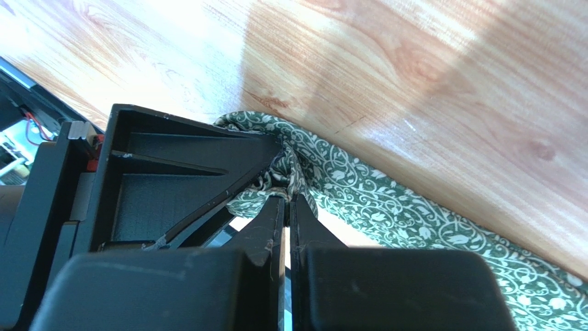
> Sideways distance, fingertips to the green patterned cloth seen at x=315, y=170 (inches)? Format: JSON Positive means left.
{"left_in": -0.6}
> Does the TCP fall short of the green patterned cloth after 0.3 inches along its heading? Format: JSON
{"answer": true}
